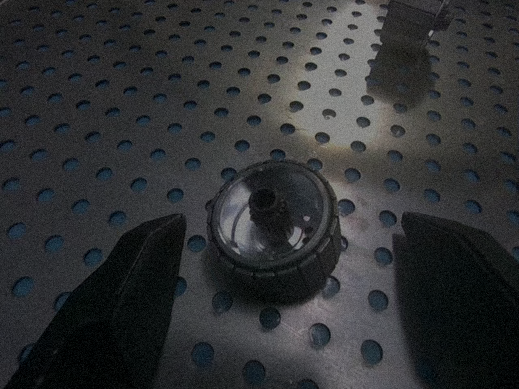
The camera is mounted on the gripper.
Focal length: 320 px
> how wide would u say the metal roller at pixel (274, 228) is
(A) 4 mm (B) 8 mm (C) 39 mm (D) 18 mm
(C) 39 mm
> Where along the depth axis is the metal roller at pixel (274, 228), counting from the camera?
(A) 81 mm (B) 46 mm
(A) 81 mm
